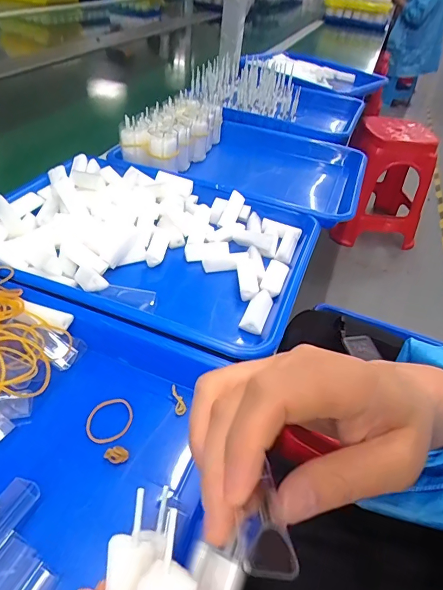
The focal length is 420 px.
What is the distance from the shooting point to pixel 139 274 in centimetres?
42.1

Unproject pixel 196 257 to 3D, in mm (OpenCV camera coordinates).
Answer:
(-26, -39, 435)

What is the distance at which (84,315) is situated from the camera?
332mm

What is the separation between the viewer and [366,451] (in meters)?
0.173

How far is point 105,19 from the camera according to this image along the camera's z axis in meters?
2.326

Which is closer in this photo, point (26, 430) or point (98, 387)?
point (26, 430)

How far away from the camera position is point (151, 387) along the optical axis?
31.3 centimetres

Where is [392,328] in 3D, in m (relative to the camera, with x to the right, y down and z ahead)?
(0.310, 0.062, 0.758)

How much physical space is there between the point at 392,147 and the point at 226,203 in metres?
1.547

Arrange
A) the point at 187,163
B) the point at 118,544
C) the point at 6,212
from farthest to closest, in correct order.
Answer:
the point at 187,163 → the point at 6,212 → the point at 118,544

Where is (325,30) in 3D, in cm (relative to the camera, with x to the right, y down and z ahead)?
(61.0, -155.5, 244.5)

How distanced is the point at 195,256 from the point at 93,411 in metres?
0.197

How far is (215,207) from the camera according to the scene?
1.625 ft

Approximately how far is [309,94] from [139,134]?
0.546 meters

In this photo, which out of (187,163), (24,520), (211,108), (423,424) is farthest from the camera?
(211,108)

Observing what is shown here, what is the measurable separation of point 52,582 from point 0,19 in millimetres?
2455

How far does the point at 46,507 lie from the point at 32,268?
0.217 m

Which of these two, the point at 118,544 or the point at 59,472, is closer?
the point at 118,544

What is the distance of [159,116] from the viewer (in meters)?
0.591

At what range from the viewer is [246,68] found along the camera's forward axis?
0.955 m

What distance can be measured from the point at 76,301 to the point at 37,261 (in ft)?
0.272

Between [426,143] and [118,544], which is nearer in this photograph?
[118,544]

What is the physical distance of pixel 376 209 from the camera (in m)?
2.459
